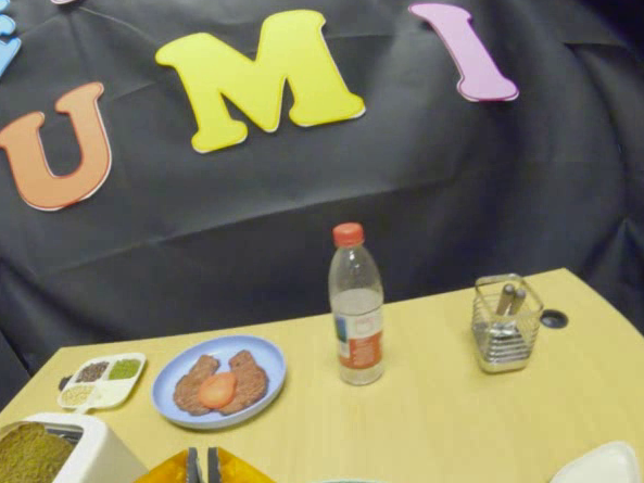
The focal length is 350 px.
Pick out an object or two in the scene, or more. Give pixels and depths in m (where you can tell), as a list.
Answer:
- red cap (348,236): 0.395 m
- orange slice (217,390): 0.425 m
- wooden table (462,421): 0.345 m
- wire holder (505,322)
- blue plate (266,357): 0.508 m

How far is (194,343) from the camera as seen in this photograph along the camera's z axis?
600mm

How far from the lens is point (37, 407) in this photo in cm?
41.3

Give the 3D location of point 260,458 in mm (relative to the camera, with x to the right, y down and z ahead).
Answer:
(-53, 283, 325)

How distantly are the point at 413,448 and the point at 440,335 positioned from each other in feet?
0.811

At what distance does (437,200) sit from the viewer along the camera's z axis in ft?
2.416

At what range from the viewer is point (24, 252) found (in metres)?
0.634

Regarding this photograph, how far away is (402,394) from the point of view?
16.38 inches

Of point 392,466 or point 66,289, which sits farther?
point 66,289

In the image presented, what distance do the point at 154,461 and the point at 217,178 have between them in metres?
0.606

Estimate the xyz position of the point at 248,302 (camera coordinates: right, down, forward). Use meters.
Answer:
(-0.163, 0.155, 0.758)

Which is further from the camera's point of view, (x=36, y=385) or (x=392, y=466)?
(x=36, y=385)

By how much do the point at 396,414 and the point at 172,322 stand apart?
1.924 ft

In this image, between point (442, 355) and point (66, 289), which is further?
point (66, 289)

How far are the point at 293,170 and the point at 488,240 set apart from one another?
1.591ft

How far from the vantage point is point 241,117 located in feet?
2.212

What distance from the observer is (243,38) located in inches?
24.26

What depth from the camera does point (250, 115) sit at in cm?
67.3
